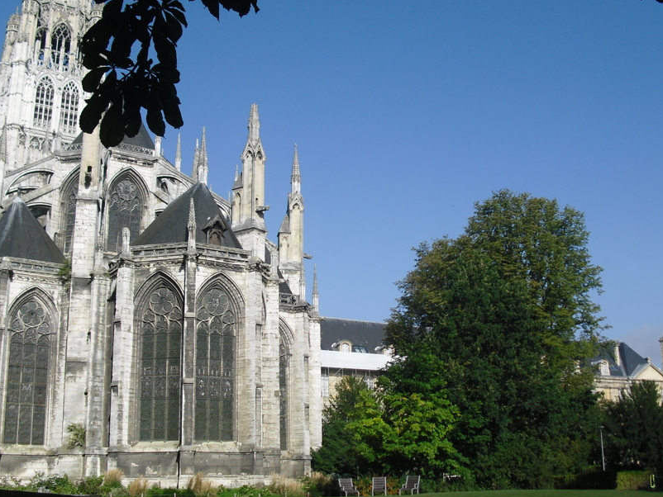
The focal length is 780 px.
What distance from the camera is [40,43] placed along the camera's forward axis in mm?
71154

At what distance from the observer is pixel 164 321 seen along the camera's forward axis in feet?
104

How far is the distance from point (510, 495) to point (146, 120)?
22.4 m

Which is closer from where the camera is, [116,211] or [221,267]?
[221,267]

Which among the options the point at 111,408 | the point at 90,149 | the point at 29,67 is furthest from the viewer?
the point at 29,67

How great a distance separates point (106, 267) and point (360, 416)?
13418 millimetres

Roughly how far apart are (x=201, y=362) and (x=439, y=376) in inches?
380

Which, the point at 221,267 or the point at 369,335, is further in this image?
the point at 369,335

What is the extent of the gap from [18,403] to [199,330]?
880 centimetres

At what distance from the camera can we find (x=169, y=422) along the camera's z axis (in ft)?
100

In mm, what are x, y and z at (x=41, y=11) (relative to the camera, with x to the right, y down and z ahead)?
(-25979, -21260, 71006)

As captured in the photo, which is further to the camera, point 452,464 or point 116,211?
point 116,211

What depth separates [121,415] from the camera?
30175 millimetres

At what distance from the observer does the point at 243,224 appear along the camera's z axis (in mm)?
35427

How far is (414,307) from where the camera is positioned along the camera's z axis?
4038 cm

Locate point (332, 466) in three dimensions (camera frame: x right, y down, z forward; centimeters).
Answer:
(7, 1159, 4148)

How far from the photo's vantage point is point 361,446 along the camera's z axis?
1272 inches

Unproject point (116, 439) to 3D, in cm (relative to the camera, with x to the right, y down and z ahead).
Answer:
(-807, 721, 2978)

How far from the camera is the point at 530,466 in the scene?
30459mm

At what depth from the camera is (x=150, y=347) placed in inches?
1244

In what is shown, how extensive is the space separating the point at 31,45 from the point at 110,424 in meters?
49.4

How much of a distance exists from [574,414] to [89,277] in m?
21.6

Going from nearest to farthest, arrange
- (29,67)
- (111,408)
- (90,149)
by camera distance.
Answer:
1. (111,408)
2. (90,149)
3. (29,67)
